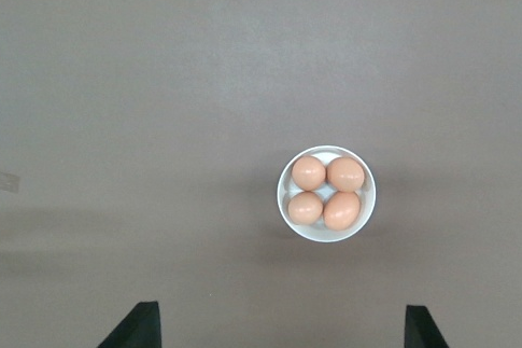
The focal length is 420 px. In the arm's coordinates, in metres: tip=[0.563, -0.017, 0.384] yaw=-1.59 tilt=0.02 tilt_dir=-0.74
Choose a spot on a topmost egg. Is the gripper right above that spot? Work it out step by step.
Topmost egg: pixel (307, 170)
Going straight down, the gripper lands at: (298, 183)
Error right in the image: about 0.011 m
Error up in the image: about 0.016 m
Image right, in the arm's axes = (cos(yaw), sin(yaw)) = (cos(-1.59), sin(-1.59)) = (-0.019, -1.000)
Image up, in the arm's axes = (-sin(yaw), cos(yaw)) = (1.000, -0.019)
Move = error right * image right + error up * image up = 0.011 * (-0.019, -1.000) + 0.016 * (1.000, -0.019) = (0.016, -0.011) m
Target = tip + move = (0.563, -0.017) + (0.016, -0.011) = (0.579, -0.028) m
Distance to move = sqrt(0.016^2 + (-0.011)^2) = 0.019 m
Lined up (within 0.02 m)? 0.019 < 0.02, so yes
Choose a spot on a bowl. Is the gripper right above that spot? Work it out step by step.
Bowl: pixel (316, 231)
Going straight down, the gripper lands at: (298, 183)
Error right in the image: about 0.022 m
Error up in the image: about -0.062 m
Image right, in the arm's axes = (cos(yaw), sin(yaw)) = (cos(-1.59), sin(-1.59)) = (-0.019, -1.000)
Image up, in the arm's axes = (-sin(yaw), cos(yaw)) = (1.000, -0.019)
Move = error right * image right + error up * image up = 0.022 * (-0.019, -1.000) + (-0.062) * (1.000, -0.019) = (-0.062, -0.021) m
Target = tip + move = (0.563, -0.017) + (-0.062, -0.021) = (0.501, -0.038) m
Distance to move = sqrt((-0.062)^2 + (-0.021)^2) = 0.065 m
Lined up (within 0.02 m)? 0.065 >= 0.02, so no
